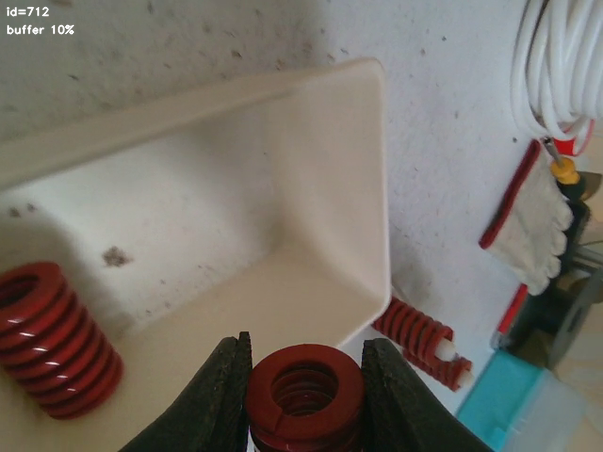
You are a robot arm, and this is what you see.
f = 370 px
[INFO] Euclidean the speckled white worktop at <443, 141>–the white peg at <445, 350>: 0.157 metres
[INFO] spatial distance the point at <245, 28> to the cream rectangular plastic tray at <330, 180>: 0.074 metres
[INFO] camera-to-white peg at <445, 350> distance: 0.242 metres
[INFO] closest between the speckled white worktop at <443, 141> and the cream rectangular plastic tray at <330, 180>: the cream rectangular plastic tray
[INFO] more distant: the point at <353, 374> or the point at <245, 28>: the point at <245, 28>
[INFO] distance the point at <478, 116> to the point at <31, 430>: 0.345 metres
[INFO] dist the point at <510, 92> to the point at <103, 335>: 0.367 metres
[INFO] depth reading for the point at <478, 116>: 0.309 metres
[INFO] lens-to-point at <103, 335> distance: 0.140 metres
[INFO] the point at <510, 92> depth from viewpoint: 0.332 metres
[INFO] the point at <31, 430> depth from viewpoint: 0.124 metres
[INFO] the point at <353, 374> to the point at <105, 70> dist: 0.130 metres
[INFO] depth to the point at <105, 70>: 0.129 metres
